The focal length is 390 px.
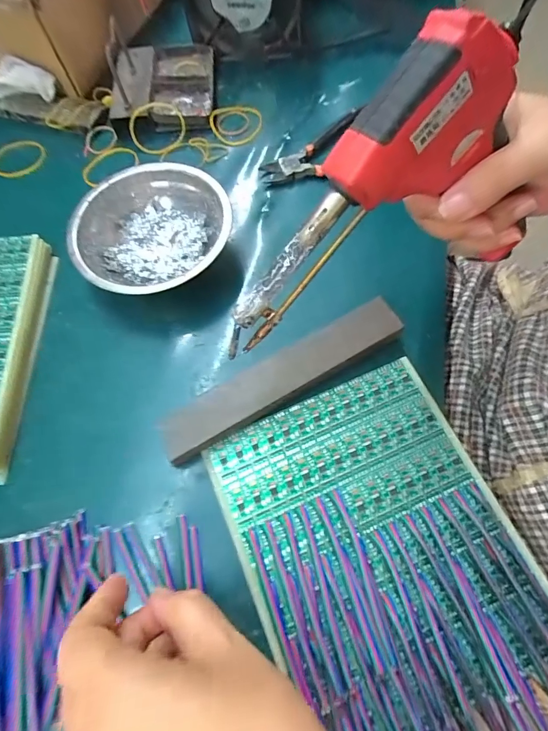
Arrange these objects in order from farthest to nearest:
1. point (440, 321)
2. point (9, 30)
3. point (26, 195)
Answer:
point (26, 195) → point (9, 30) → point (440, 321)

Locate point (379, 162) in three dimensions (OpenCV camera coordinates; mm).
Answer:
(48, -92, 175)

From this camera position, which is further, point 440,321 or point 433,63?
point 440,321

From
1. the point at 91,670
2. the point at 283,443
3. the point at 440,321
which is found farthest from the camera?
the point at 440,321

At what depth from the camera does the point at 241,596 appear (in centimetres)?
23.8

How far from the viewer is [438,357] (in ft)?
0.98

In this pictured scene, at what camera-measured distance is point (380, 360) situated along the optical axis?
29.3 cm

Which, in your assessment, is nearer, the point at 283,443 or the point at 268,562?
the point at 268,562

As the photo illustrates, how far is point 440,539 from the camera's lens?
0.802 feet

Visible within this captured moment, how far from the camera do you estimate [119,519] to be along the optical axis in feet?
0.85

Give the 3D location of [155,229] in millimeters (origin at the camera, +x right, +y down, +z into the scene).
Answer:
(-101, -115, 328)

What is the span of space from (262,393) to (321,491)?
76 mm

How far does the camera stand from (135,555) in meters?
0.25

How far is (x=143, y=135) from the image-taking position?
1.268 feet

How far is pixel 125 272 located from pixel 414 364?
0.25 meters

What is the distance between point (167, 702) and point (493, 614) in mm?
192

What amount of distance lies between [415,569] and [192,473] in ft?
0.51

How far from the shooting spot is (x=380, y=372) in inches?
11.34

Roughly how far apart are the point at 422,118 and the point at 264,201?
0.21 meters

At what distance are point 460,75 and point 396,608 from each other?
0.903 ft

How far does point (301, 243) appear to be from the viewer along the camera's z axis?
19.7 cm

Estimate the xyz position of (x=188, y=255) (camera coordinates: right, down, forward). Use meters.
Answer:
(-0.073, -0.094, 0.331)

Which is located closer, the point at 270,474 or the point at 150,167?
the point at 270,474
